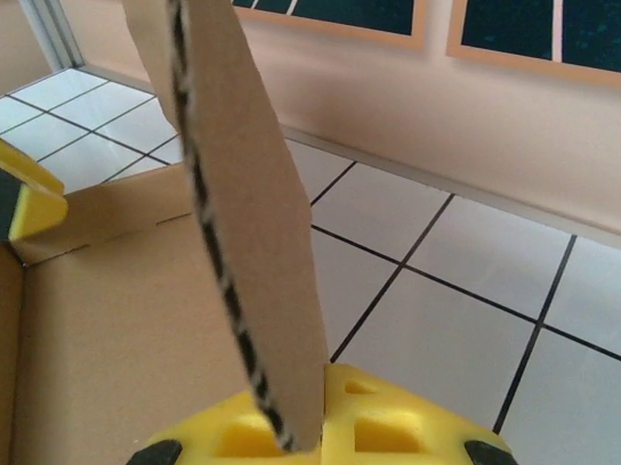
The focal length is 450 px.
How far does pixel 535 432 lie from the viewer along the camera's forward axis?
245mm

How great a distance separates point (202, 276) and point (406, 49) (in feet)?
0.836

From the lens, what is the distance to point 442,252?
0.345 metres

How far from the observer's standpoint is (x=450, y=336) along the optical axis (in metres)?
0.292

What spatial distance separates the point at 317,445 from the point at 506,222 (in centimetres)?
34.3

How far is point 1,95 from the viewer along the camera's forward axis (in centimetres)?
66.0

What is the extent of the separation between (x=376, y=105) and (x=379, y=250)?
16.0 cm

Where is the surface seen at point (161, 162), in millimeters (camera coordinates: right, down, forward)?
(-154, -72, 464)

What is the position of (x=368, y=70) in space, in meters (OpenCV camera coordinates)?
(0.054, -0.152, 0.417)

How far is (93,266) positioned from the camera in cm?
34.4

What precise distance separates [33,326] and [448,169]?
1.189ft

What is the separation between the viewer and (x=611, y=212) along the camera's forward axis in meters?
0.357

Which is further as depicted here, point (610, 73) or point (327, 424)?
point (610, 73)

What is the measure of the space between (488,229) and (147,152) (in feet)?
1.145

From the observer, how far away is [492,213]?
1.223 feet

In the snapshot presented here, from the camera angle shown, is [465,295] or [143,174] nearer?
[465,295]

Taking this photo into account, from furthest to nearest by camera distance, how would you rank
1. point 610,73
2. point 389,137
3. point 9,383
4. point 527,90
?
point 389,137
point 527,90
point 610,73
point 9,383

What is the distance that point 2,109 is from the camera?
580 mm

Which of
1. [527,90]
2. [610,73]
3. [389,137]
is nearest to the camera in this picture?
[610,73]

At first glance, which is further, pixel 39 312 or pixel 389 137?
pixel 389 137

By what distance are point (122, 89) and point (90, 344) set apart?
0.420m

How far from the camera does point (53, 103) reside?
0.586 metres

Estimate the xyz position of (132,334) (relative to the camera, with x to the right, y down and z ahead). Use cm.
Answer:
(-11.7, 6.8, 29.8)
